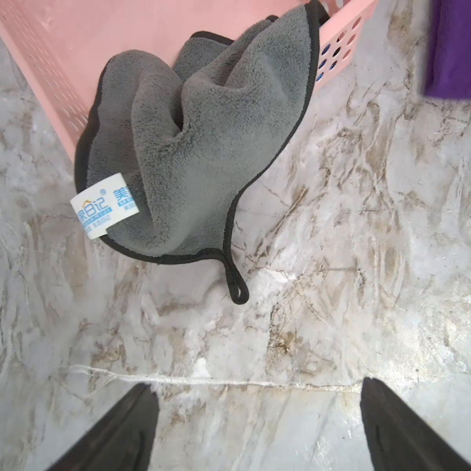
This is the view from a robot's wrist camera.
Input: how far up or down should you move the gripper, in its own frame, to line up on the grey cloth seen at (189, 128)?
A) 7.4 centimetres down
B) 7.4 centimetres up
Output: B
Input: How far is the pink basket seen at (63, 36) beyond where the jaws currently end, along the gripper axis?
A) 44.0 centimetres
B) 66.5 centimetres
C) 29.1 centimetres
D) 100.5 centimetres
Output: C
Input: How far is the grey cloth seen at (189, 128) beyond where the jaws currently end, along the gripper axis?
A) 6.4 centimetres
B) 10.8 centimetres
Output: B
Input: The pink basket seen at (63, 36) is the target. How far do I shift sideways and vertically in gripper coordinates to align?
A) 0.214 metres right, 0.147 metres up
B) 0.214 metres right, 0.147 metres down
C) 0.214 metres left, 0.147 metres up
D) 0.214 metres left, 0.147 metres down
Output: C
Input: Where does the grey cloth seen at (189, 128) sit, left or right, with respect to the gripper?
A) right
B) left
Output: B
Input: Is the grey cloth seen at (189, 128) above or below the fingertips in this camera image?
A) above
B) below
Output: A
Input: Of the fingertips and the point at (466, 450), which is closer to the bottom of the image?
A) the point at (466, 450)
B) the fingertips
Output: A
